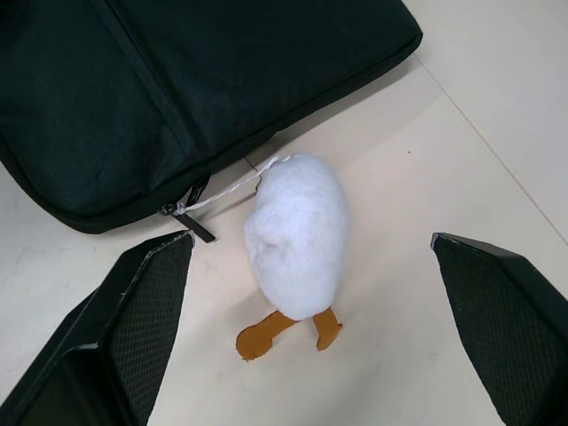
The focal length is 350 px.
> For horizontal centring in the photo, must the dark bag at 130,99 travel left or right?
right
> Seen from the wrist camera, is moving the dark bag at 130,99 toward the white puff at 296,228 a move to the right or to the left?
right
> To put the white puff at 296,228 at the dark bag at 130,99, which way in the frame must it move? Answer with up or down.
up
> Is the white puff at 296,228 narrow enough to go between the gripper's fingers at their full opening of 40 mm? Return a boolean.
False
